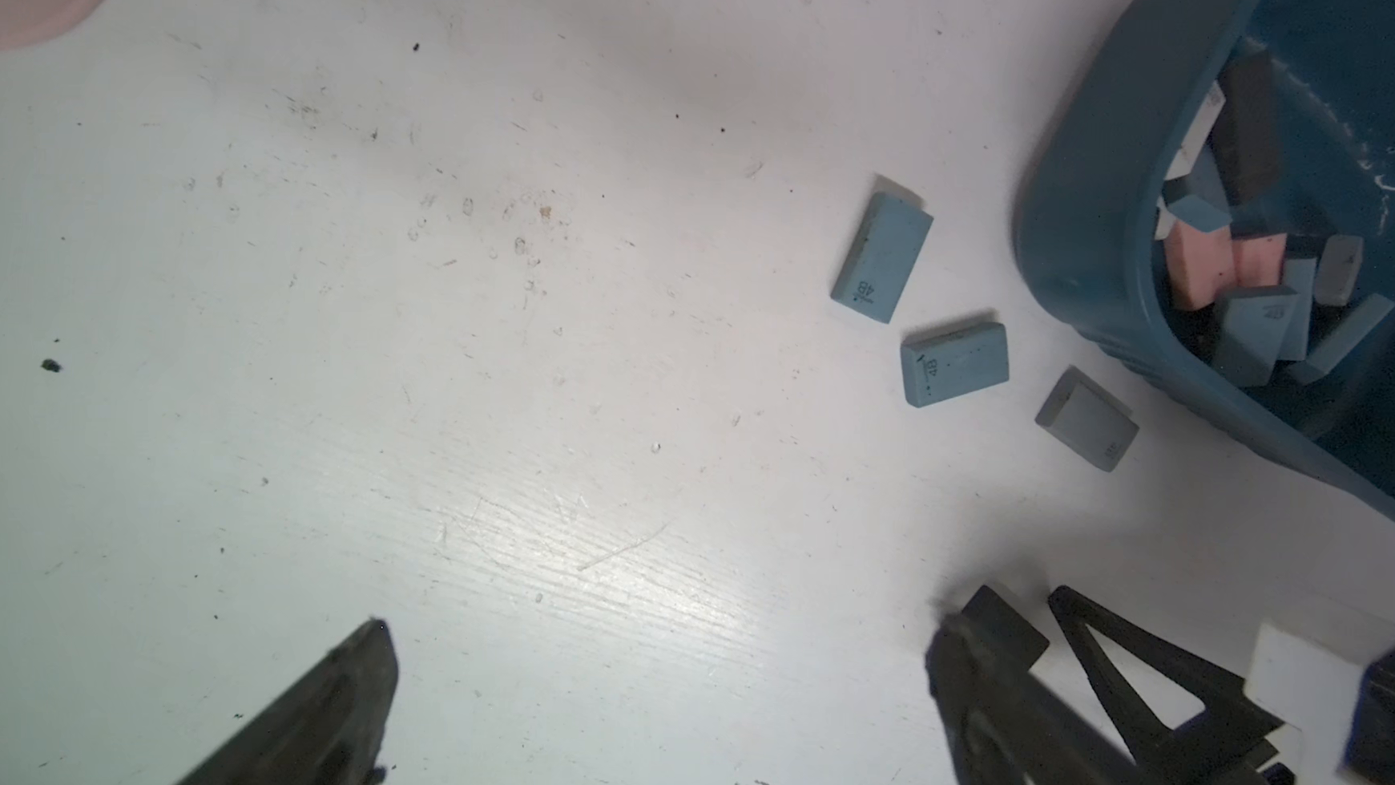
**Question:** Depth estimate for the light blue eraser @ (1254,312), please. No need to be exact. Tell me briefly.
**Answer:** Approximately 9in.

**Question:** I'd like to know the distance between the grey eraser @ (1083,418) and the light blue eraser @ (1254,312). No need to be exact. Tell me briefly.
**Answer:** It comes to 3in.

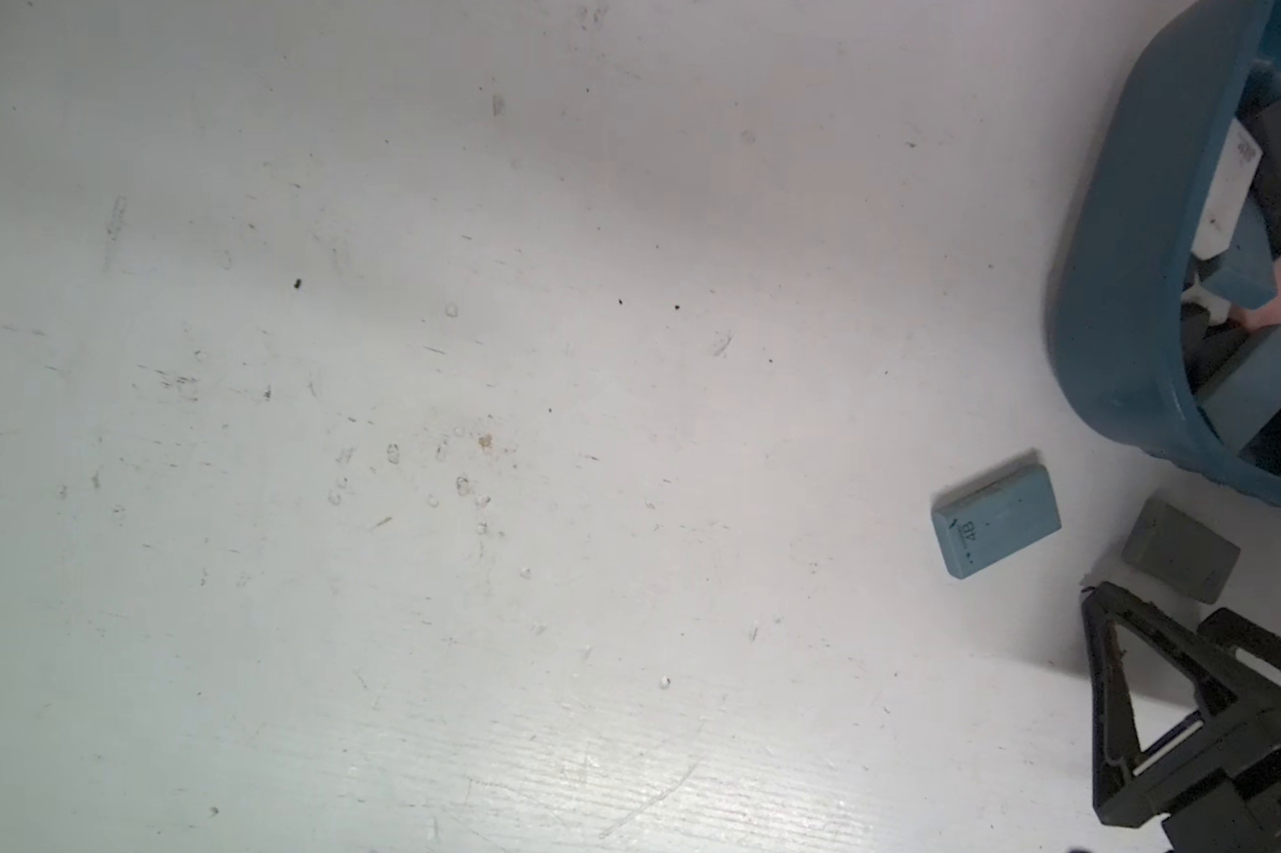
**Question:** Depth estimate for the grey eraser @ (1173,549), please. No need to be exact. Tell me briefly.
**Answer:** Approximately 10in.

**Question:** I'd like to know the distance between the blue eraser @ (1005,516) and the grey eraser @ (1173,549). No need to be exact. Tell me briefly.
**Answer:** It comes to 3in.

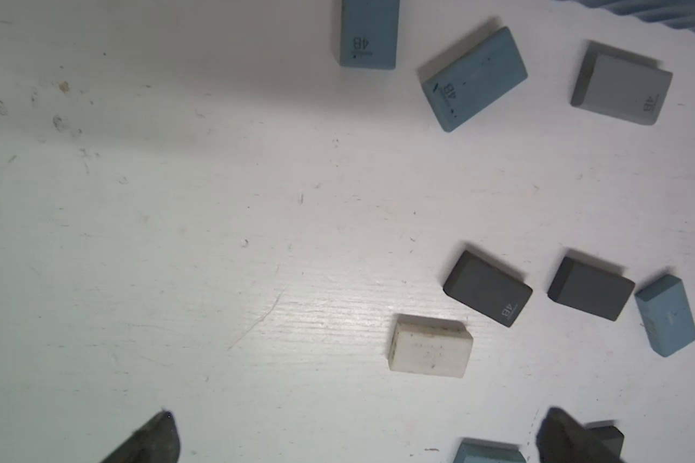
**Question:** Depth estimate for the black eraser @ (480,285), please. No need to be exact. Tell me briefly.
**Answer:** Approximately 8in.

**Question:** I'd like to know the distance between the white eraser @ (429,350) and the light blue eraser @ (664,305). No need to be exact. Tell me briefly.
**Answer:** It comes to 6in.

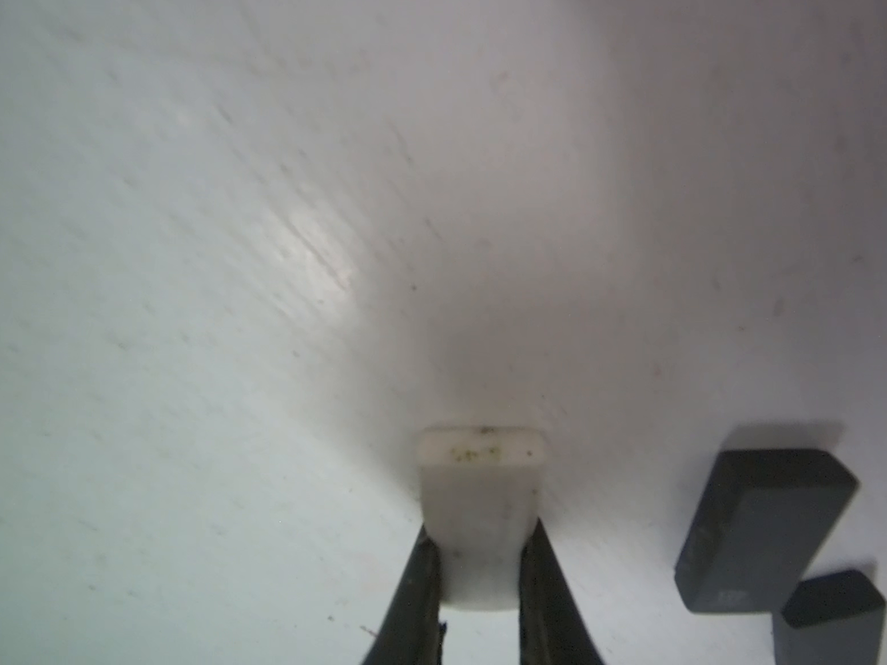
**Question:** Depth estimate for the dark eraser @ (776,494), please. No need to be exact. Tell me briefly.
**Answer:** Approximately 3in.

